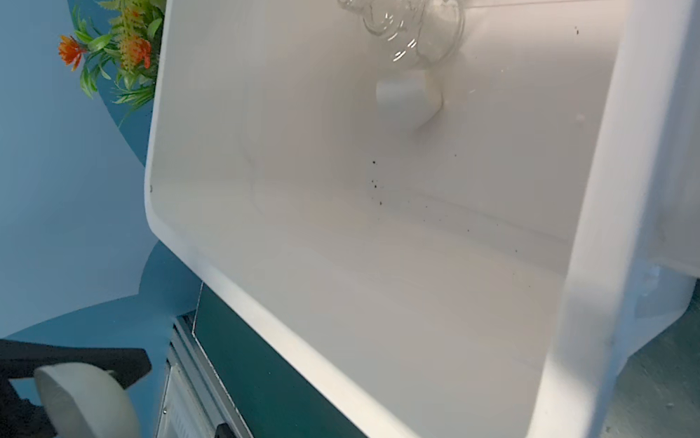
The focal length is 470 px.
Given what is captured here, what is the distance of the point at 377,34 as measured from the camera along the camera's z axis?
1.191 feet

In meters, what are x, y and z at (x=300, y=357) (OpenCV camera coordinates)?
(-0.017, 0.050, 0.191)

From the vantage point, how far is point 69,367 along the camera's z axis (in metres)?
0.252

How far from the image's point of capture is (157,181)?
333 mm

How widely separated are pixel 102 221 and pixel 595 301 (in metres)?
0.707

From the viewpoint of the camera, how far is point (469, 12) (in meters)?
0.326

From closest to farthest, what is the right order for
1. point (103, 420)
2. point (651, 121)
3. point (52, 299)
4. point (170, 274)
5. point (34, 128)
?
point (651, 121), point (103, 420), point (34, 128), point (52, 299), point (170, 274)

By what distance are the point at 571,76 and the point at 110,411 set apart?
294 millimetres

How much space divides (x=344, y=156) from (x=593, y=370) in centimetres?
31.2

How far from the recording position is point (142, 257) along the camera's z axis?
740 mm

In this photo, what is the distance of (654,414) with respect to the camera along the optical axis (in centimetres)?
23.1

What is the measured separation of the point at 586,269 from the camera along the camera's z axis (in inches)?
3.84

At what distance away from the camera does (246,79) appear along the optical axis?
351mm

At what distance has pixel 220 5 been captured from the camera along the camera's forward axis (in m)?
0.334

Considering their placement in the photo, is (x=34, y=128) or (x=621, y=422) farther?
(x=34, y=128)

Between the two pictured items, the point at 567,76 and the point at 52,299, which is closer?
the point at 567,76

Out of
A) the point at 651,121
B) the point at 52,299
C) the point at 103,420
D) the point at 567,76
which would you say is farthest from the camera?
the point at 52,299

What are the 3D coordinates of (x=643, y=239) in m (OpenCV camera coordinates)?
(0.061, 0.004, 0.090)

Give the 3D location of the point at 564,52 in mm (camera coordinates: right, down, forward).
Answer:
(134, -96, 273)

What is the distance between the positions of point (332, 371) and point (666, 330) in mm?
180

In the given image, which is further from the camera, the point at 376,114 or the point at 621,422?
the point at 376,114

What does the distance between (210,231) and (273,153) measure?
0.295ft

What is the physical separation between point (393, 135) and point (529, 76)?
0.124 m
